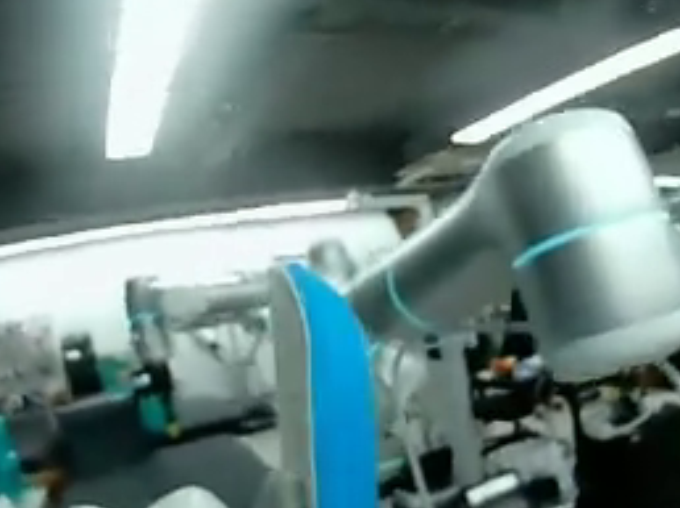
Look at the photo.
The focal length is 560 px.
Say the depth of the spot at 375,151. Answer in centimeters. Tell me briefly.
From where the picture was taken, the spot at 375,151 is about 551.9 cm away.
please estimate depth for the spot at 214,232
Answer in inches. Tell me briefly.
The spot at 214,232 has a depth from the camera of 205.5 in.
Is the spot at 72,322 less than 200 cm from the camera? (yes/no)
No.
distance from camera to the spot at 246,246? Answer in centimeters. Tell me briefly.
Along the camera's viewing axis, the spot at 246,246 is 525.5 cm out.
